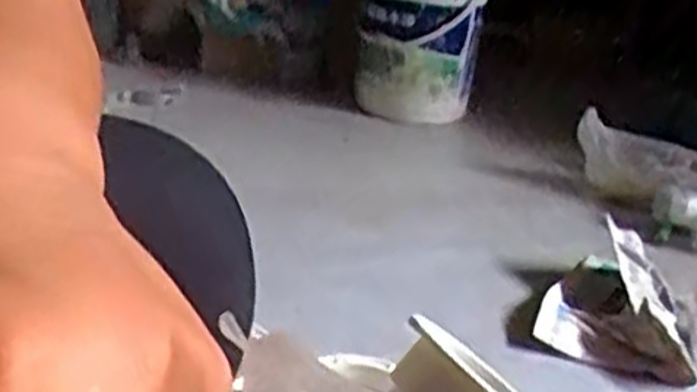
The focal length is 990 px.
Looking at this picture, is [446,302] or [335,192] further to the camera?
[335,192]

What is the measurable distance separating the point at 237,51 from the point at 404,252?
0.646 metres

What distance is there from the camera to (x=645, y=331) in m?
1.267

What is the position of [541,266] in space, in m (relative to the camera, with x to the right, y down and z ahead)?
(0.280, 0.103, 1.430)

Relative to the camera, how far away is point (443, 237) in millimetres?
1646

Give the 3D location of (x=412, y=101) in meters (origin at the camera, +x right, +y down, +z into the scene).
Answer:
(0.122, -0.179, 1.871)

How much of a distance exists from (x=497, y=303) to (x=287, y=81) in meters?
0.762

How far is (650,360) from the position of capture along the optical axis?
1.255 m

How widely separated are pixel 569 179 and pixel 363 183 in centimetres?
37.6

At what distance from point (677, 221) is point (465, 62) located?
55.2cm

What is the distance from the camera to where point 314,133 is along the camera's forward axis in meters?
1.934

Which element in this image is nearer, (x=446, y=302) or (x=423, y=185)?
(x=446, y=302)

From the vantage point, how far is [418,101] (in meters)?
1.873

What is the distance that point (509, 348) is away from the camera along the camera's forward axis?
57.05 inches

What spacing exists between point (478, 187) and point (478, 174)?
0.048 metres

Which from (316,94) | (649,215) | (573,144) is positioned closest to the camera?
(649,215)

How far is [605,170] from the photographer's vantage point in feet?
5.334

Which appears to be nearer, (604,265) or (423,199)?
(604,265)

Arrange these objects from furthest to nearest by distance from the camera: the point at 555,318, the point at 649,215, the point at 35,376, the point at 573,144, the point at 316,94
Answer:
the point at 316,94 > the point at 573,144 > the point at 649,215 > the point at 555,318 > the point at 35,376

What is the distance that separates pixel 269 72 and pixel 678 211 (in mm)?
912

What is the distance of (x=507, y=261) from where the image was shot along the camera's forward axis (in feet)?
4.900

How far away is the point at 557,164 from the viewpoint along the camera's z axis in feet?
5.810

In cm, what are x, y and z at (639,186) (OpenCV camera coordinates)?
(45.5, -1.5, 153.8)
